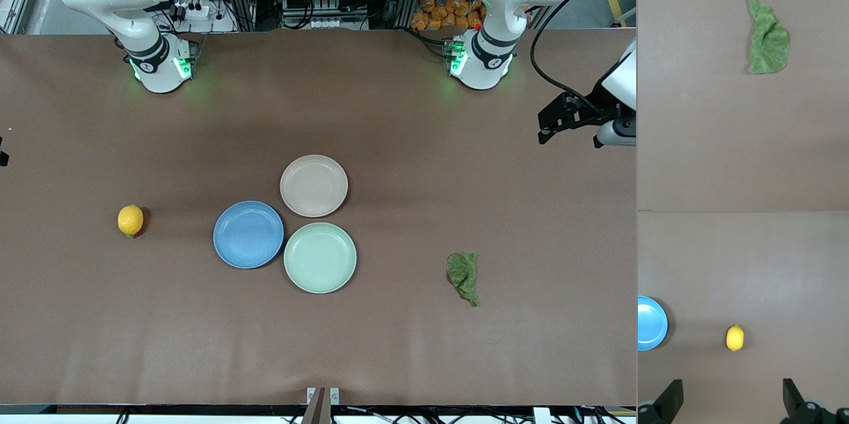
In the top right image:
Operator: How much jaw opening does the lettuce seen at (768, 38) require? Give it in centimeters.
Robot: 7.1 cm
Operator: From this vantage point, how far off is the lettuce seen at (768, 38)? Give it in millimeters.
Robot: 604 mm
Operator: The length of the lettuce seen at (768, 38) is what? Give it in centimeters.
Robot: 12.7 cm
